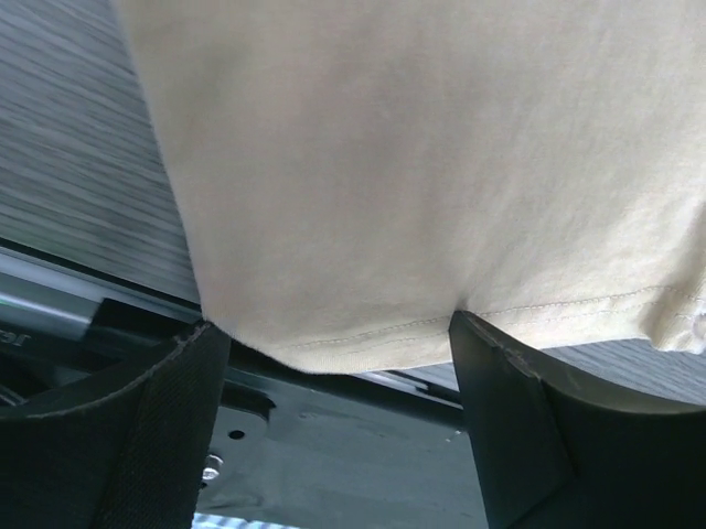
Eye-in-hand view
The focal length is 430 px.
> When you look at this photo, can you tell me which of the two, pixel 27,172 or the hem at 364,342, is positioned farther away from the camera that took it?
The hem at 364,342.
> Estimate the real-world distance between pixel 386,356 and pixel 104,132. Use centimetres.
10.9 centimeters.
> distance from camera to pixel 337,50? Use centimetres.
9.5 centimeters.
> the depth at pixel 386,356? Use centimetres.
15.5 centimeters.
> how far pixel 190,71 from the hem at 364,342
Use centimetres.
9.5 centimeters.
